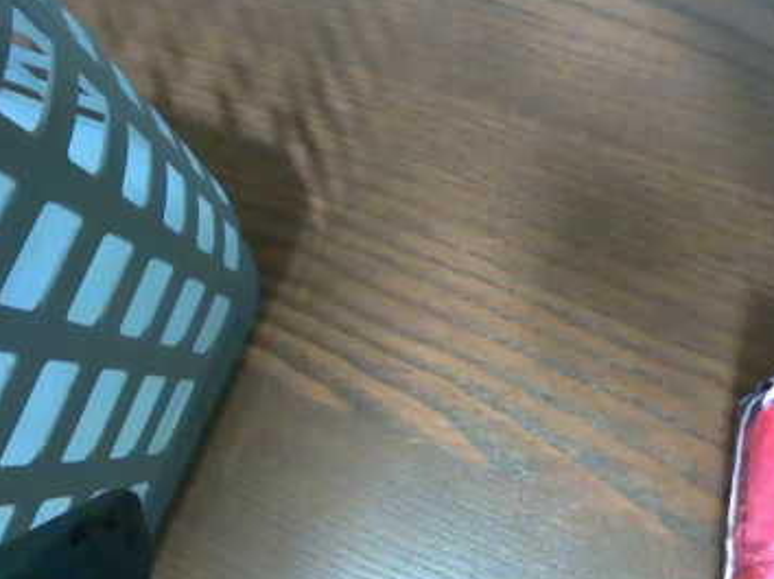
<question>I need to center on the large grey plastic basket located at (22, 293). Shift left or right? Tell me briefly.</question>
<answer>My answer: left.</answer>
<question>What forward advance puts the fingertips level with the large grey plastic basket? Tell me briefly.</question>
<answer>About 65 mm, forward only.</answer>
